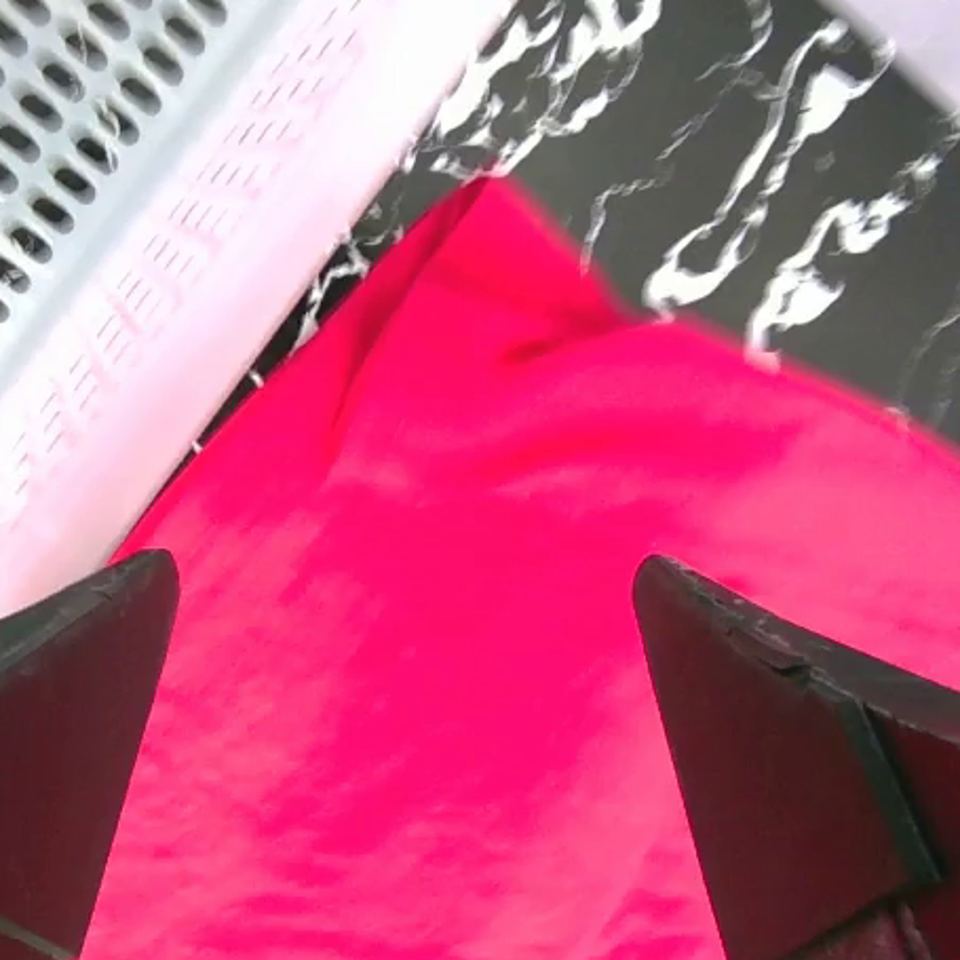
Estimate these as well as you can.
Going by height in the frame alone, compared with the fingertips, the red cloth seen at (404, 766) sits lower.
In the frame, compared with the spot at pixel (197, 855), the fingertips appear higher.
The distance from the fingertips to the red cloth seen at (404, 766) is 14.0 centimeters.
